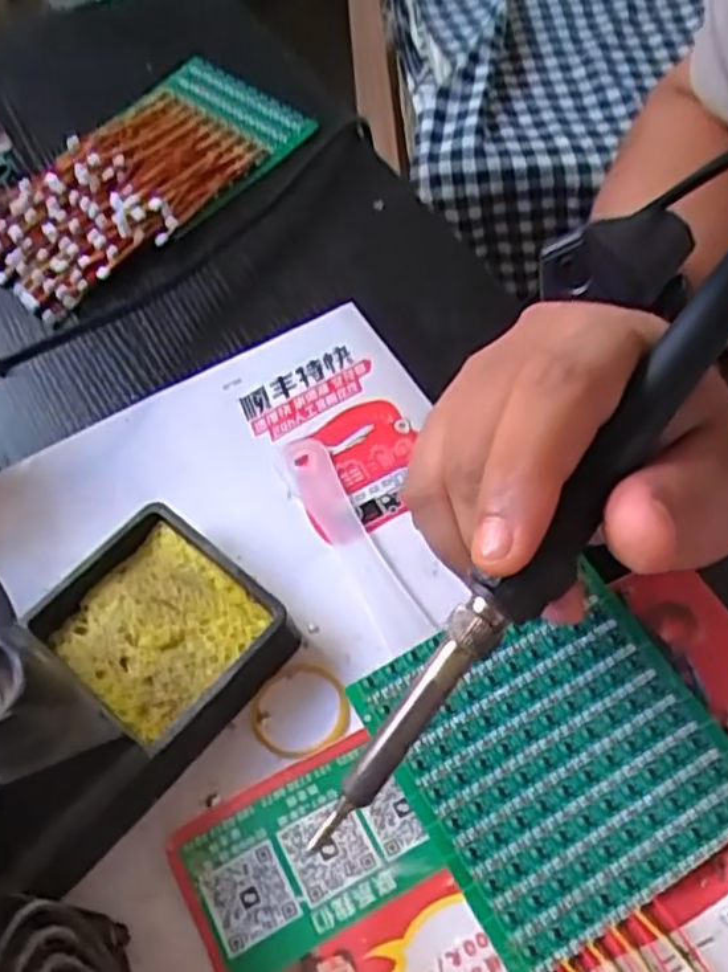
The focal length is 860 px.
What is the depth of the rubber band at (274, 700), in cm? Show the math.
Endpoints: (250, 710), (350, 710)
Physical size ≈ 3.3 cm
Apparent size = 350 − 250 = 100 px
Depth = focal length × physical size / apparent size = 860 × 3.3 / 100 = 28.4 cm
